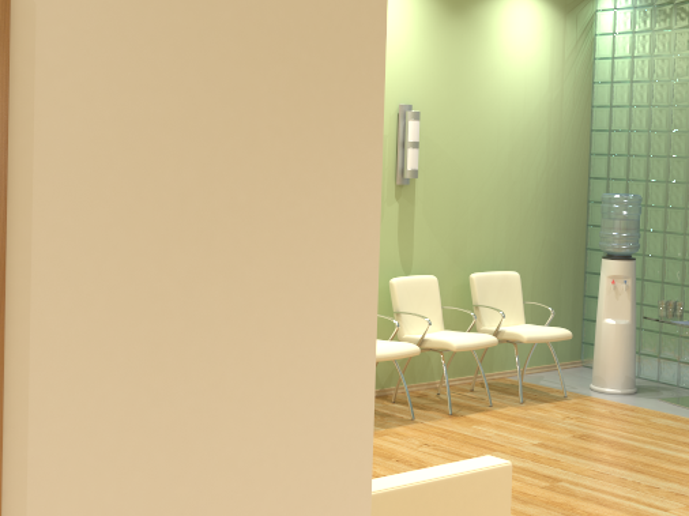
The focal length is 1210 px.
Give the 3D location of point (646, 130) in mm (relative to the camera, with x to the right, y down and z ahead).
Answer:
(2424, -1032, 9736)

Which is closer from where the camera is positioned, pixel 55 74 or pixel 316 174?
pixel 55 74

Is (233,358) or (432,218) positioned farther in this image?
(432,218)

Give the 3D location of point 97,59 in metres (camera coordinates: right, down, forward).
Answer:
(-0.52, -0.42, 2.52)

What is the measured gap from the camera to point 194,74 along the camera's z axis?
2.68 metres

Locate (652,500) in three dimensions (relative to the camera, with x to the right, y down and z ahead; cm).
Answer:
(161, 127, 643)

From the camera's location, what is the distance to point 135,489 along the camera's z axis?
2.68m

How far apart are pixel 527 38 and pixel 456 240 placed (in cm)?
175

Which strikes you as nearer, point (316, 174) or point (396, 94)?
point (316, 174)

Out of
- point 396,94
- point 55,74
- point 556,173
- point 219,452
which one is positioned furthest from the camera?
point 556,173

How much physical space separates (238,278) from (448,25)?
21.3 ft

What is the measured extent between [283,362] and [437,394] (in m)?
6.14

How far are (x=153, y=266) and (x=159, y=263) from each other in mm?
19

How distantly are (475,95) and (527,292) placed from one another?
1.70 metres

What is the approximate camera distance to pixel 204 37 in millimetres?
2695

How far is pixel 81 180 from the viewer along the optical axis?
2.52 m

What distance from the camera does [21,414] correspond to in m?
2.48

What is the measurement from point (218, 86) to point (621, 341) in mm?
6934

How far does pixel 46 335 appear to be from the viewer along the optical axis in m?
2.51

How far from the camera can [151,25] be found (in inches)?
102

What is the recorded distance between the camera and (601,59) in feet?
33.0

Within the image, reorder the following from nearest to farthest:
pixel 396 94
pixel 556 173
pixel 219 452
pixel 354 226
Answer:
pixel 219 452 → pixel 354 226 → pixel 396 94 → pixel 556 173

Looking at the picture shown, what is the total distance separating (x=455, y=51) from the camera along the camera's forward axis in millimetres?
9040
